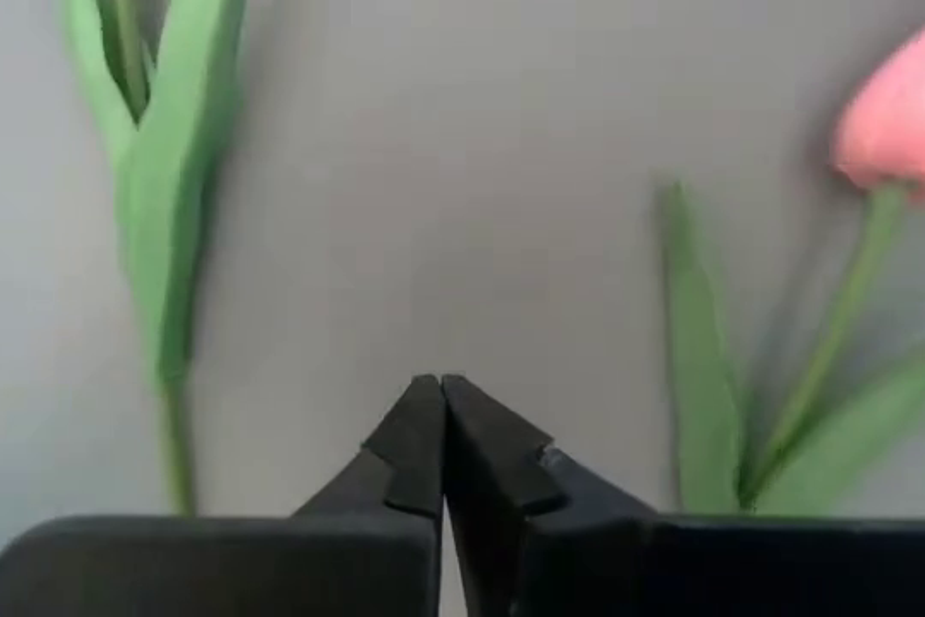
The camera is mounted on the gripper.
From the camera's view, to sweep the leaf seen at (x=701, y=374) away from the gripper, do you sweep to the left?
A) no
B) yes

A) no

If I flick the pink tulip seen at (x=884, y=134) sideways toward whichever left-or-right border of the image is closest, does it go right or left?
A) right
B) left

A) right

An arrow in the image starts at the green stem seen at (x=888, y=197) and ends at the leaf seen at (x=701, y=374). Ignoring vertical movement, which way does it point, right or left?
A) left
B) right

A) left

